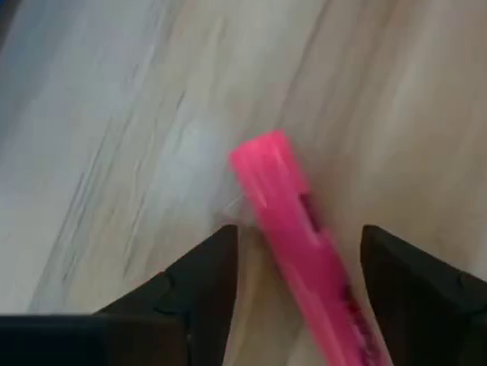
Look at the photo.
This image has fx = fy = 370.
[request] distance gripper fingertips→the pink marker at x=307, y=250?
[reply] 0.7 cm away.
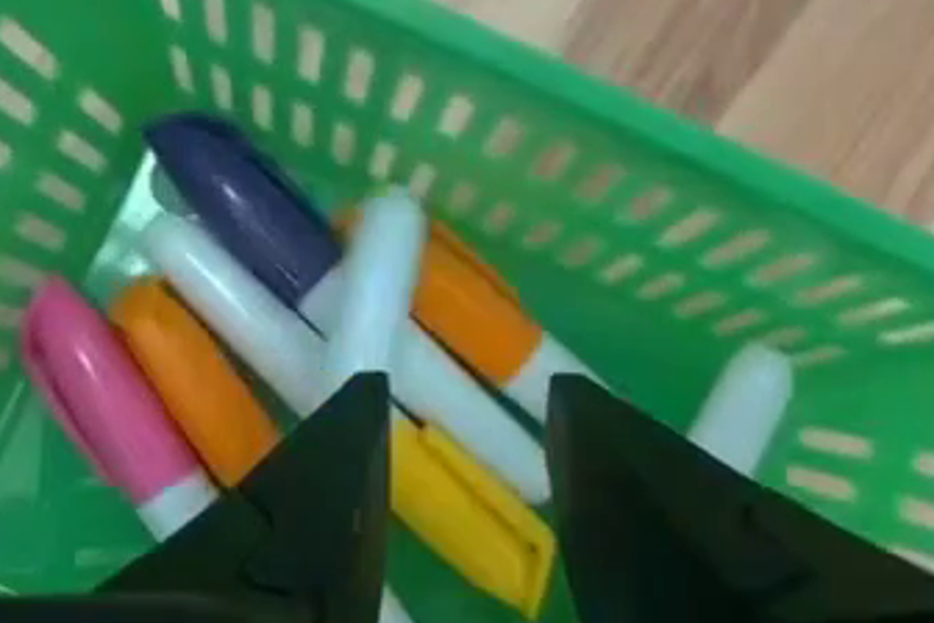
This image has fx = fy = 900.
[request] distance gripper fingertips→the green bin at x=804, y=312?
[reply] 5.4 cm away.
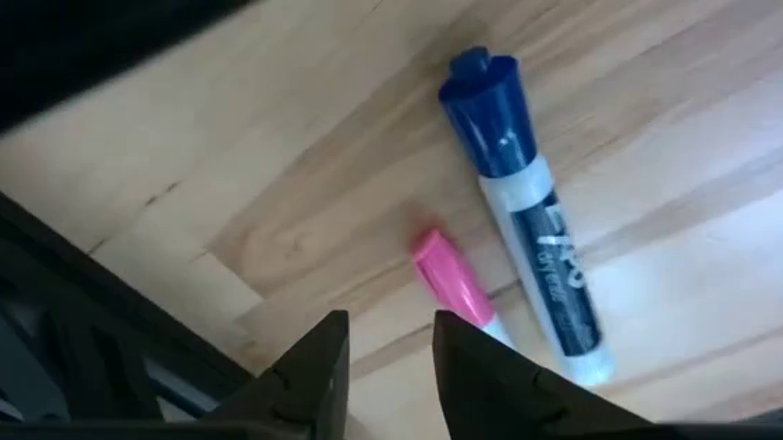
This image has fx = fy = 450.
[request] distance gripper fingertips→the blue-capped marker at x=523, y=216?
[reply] 4.4 cm away.
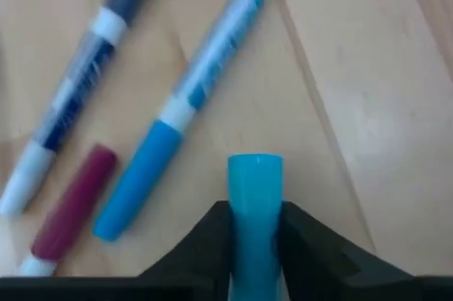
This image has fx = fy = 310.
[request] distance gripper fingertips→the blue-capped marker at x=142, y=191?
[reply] 4.0 cm away.
